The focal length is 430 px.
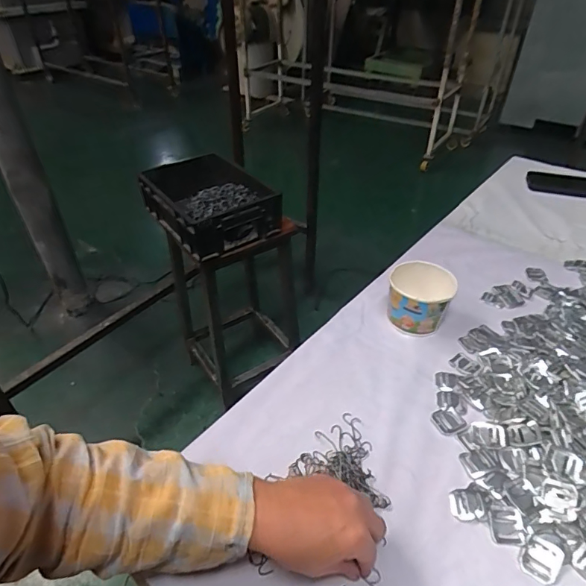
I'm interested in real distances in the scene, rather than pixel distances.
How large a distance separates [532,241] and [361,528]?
685 mm

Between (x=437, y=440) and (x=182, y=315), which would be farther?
(x=182, y=315)

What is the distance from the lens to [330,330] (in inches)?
24.72

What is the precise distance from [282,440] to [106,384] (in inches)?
47.00

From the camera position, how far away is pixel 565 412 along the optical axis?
1.602 feet

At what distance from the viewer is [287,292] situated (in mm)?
1868

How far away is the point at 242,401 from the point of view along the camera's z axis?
53.9 cm

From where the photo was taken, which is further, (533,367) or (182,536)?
(533,367)

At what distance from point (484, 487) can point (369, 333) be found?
0.24 metres

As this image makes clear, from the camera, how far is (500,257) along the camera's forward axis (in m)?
0.78

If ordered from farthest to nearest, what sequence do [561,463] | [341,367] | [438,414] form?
[341,367], [438,414], [561,463]

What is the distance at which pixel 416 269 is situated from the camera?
622mm

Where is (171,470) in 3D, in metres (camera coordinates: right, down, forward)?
(-0.096, 0.140, 0.342)

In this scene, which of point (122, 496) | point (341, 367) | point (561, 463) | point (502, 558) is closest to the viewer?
point (122, 496)

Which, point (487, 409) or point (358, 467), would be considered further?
point (487, 409)

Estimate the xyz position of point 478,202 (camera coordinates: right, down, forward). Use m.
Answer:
(0.400, -0.196, 0.930)

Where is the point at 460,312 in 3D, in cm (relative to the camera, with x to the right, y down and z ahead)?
(25.6, 2.9, 65.9)

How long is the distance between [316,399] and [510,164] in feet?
2.88

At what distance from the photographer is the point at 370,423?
51.1 cm

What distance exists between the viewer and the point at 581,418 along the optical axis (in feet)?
1.58

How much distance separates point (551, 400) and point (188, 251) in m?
0.80

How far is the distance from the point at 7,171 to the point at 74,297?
0.51 m

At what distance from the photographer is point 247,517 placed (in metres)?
0.33
